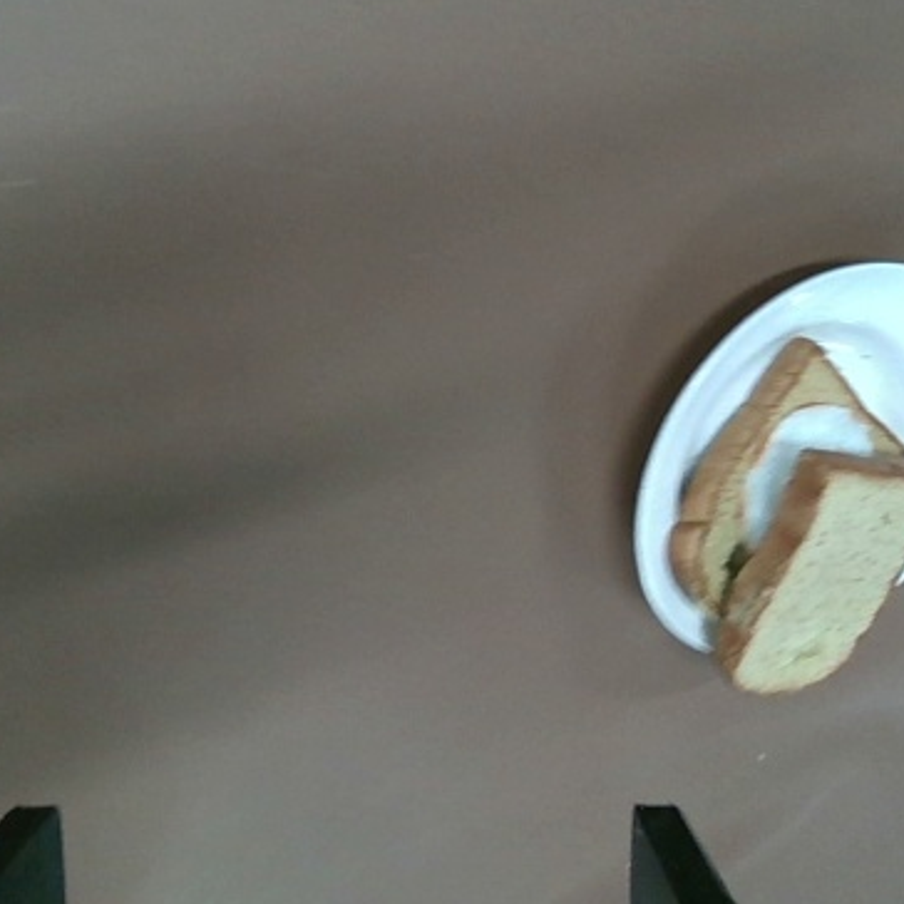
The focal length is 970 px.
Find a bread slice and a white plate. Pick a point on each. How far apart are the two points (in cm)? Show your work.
Bread slice: at (818, 577), depth ≈ 48.5 cm
White plate: at (902, 334), depth ≈ 49.4 cm
Gap across the image ≈ 13.3 cm
Depth gap = 49.4 − 48.5 = 0.9 cm
Total distance = √(gap across the image² + depth gap²) = √(13.3² + 0.9²) = 13.3 cm
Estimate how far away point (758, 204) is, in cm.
45.6
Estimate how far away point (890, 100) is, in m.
0.458
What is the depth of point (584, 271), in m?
0.436
